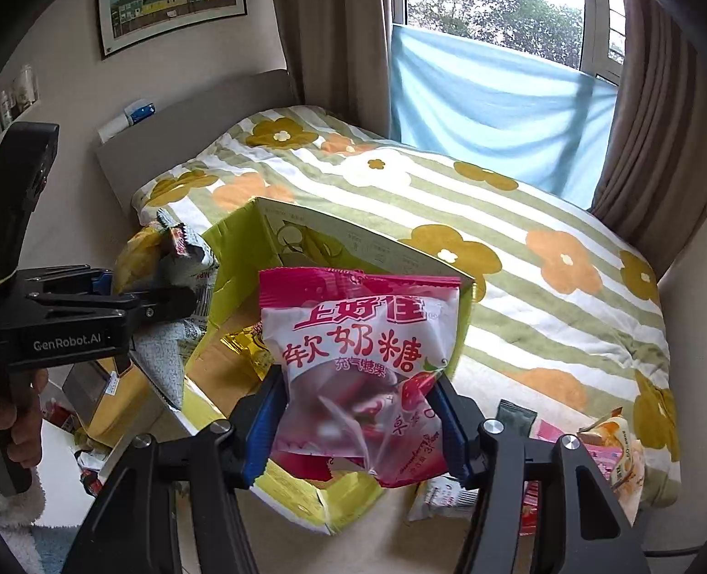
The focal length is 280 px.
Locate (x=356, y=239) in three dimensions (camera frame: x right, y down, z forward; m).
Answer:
(0.004, -0.053, 0.313)

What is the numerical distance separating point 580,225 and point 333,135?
3.617 ft

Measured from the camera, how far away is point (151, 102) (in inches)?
29.79

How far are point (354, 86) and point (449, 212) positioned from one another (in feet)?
3.119

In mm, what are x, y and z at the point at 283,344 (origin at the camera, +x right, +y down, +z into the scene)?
(-26, 21, 101)

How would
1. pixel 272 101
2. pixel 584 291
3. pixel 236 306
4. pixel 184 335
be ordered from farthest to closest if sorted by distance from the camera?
pixel 272 101 > pixel 584 291 > pixel 236 306 > pixel 184 335

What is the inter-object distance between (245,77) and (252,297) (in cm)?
129.6

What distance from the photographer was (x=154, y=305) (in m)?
0.122

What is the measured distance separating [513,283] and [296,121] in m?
1.158

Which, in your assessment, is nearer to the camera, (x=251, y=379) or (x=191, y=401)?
(x=191, y=401)

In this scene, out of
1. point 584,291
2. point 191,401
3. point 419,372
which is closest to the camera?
point 419,372

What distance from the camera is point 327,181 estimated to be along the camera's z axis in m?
0.943

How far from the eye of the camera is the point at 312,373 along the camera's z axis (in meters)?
0.098

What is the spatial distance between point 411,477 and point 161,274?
166 millimetres

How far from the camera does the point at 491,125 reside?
1.048 meters

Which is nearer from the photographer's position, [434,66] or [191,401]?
[191,401]

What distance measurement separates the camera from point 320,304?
0.108 m

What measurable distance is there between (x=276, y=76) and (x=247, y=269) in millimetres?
1361

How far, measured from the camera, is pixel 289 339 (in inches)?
4.02

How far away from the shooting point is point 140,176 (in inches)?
32.48

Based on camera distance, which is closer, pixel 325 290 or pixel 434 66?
pixel 325 290

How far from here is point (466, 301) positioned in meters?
0.240

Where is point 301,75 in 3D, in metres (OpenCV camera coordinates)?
(-0.277, -1.143, 1.172)
